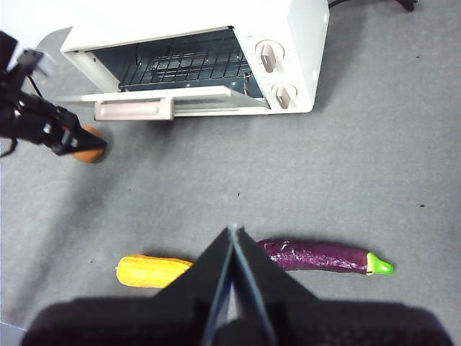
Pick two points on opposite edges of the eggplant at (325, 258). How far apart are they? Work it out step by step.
Actual span ≈ 3.2 cm
Endpoints: (325, 270), (326, 242)
Span in the image = √((326 - 325)² + (270 - 242)²) = 28 px
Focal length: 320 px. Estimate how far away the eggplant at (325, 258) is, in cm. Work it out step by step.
Distance = focal length · actual span / span in the image = 320 · 3.2 / 28 = 36.6 cm
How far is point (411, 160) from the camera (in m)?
0.43
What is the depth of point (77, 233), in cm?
58.3
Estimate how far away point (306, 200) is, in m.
0.46
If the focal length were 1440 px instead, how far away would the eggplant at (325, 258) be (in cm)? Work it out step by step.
Distance = focal length · actual span / span in the image = 1440 · 3.2 / 28 = 164.6 cm
